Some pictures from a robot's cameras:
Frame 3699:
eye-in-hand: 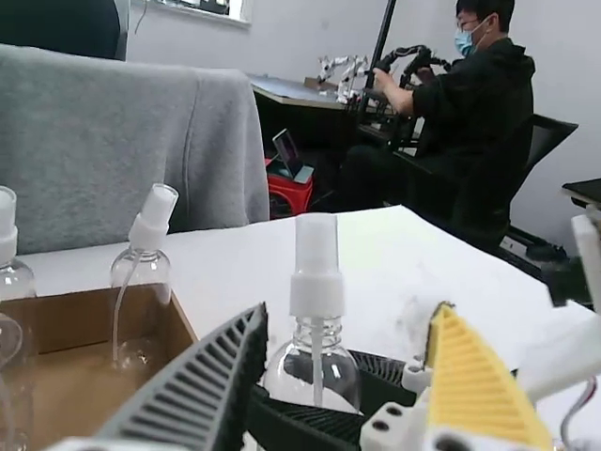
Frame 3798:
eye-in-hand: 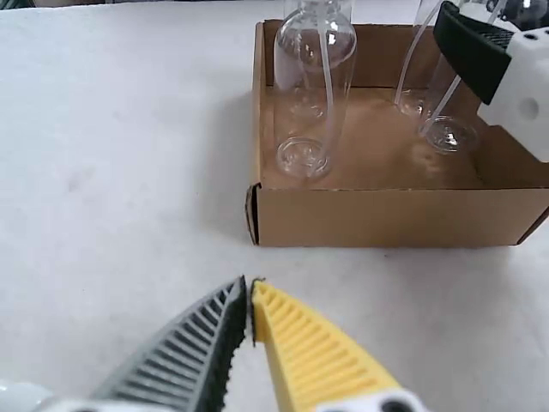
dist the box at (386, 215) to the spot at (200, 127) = 16.8 cm
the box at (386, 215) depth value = 22.0 cm
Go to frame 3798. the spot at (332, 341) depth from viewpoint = 10.0 cm
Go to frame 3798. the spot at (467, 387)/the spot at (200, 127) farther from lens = the spot at (200, 127)
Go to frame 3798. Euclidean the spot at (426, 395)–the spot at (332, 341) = 12.3 cm
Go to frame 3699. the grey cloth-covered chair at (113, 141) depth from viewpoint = 45.1 cm
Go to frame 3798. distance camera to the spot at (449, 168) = 29.3 cm
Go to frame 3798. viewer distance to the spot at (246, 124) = 31.3 cm
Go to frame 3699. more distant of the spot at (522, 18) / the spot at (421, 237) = the spot at (522, 18)
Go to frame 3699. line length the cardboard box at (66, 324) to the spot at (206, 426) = 30.4 cm
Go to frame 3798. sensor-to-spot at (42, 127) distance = 31.1 cm
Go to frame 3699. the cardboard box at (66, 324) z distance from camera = 33.2 cm
